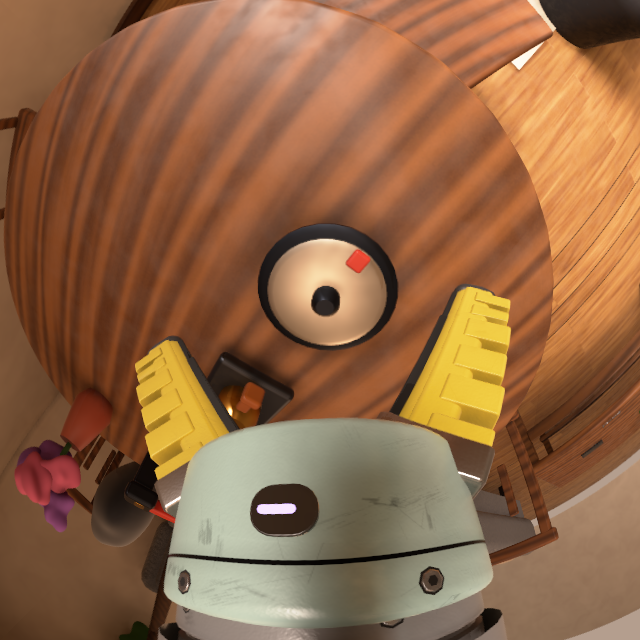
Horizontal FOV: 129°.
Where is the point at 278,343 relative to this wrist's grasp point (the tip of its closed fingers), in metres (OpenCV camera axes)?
(-0.049, 0.020, 0.224)

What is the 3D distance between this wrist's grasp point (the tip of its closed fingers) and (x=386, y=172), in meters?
0.19

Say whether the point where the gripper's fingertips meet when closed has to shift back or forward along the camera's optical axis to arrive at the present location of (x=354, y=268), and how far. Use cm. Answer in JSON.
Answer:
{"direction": "forward", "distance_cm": 11.9}

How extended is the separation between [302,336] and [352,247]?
4.15 inches

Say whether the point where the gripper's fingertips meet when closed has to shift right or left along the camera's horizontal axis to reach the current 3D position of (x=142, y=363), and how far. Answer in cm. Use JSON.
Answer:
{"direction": "left", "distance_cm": 7.0}

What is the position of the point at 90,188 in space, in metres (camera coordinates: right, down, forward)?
(-0.285, -0.163, 0.244)

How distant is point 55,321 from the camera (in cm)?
37.4

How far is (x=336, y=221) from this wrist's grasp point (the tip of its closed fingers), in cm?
17.3

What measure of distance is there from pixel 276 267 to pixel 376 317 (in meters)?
0.10

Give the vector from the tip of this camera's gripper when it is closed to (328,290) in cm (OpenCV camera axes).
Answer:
(0.9, -3.4, 12.9)

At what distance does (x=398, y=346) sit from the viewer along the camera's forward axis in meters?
0.33

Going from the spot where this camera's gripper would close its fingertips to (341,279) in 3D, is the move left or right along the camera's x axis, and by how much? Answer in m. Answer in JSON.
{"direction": "right", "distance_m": 0.020}

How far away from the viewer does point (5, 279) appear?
2.627 feet

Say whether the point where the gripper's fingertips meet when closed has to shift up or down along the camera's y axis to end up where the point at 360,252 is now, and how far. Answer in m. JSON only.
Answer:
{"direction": "up", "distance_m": 0.064}

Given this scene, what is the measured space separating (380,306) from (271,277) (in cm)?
10.5

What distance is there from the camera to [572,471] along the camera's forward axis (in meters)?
1.13

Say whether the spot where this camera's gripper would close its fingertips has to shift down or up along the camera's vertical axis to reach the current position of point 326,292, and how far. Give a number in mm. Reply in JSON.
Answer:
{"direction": "up", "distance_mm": 32}

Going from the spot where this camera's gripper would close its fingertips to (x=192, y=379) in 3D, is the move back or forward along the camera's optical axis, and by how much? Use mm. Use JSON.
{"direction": "back", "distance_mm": 31}

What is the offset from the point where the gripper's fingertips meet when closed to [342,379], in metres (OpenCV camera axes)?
(0.030, 0.069, 0.247)

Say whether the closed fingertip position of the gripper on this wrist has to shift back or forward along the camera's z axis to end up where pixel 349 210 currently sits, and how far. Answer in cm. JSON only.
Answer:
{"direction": "forward", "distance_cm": 13.2}
